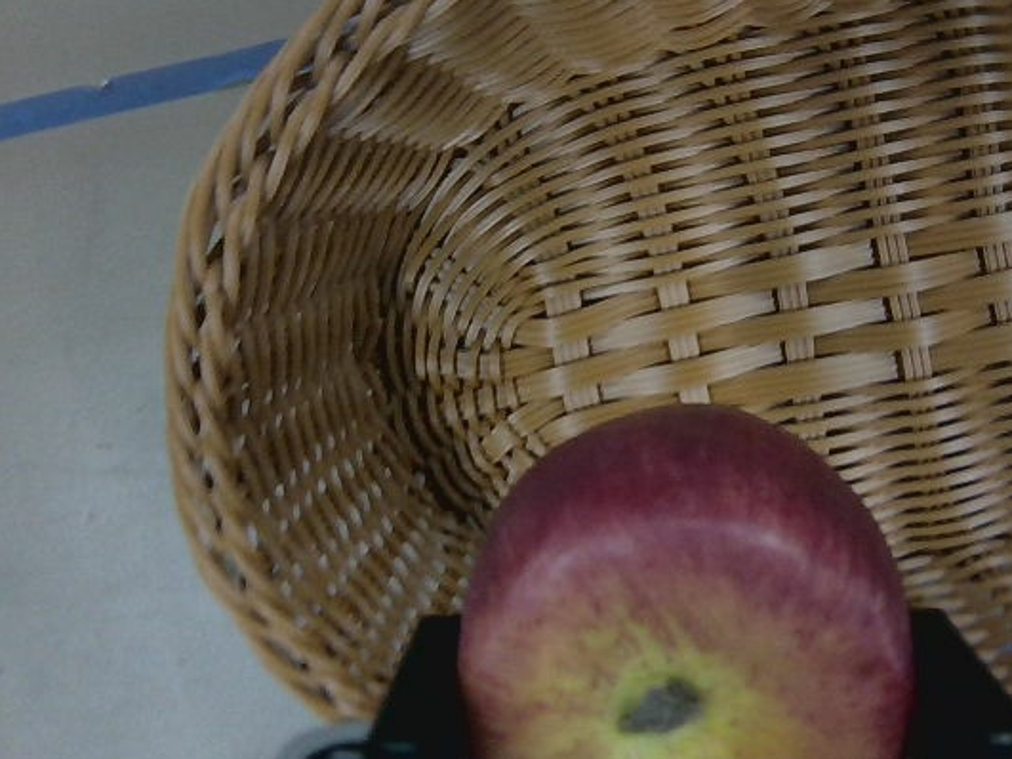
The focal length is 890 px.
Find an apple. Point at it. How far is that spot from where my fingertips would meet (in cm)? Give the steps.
Where the fingertips would meet: pixel (677, 647), depth ≈ 16.0 cm
Apple: pixel (687, 613), depth ≈ 12.4 cm
Ahead = object depth - fingertip depth = 12.4 - 16.0 = -3.6 cm
Right of the fingertips ≈ -0.1 cm
Down from the fingertips ≈ -1.8 cm
Total distance = √(ahead² + right² + down²) = √((-3.6)² + (-0.1)² + (-1.8)²) = 4.0 cm
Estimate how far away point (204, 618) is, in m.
0.294
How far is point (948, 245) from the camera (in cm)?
26.1
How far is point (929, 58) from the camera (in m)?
0.255
